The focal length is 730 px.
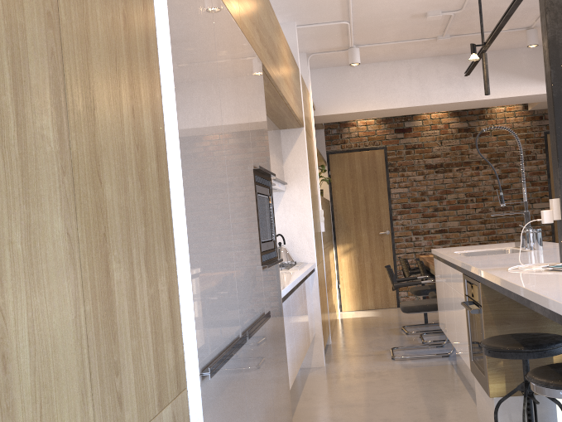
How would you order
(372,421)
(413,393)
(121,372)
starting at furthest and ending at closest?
(413,393), (372,421), (121,372)

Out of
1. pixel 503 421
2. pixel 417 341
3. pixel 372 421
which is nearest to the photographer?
pixel 503 421

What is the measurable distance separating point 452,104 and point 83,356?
731 cm

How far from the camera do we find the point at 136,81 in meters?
1.50

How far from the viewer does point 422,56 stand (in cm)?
783

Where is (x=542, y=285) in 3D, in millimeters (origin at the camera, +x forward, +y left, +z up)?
(2439, -881, -251)

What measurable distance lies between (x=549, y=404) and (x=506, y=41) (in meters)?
4.89

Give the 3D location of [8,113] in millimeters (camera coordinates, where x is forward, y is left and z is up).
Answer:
(941, 343, 122)

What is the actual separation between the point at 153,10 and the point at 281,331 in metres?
2.04

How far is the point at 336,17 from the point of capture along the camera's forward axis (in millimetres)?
6103

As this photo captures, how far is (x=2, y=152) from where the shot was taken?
0.92 m

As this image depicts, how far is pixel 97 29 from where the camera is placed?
1.30 metres

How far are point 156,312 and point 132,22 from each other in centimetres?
59

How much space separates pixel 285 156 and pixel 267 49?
224cm

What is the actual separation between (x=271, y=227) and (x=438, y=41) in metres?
4.23

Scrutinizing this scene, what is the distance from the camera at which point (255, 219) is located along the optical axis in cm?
294

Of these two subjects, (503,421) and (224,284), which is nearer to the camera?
(224,284)

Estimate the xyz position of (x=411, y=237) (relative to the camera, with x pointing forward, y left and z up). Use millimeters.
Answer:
(9613, -1724, -349)

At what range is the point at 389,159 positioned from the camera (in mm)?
9660

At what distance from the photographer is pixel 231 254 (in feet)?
7.73

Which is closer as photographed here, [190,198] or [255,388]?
[190,198]

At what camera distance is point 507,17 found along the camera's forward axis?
4.39 m

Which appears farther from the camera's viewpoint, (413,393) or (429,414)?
(413,393)
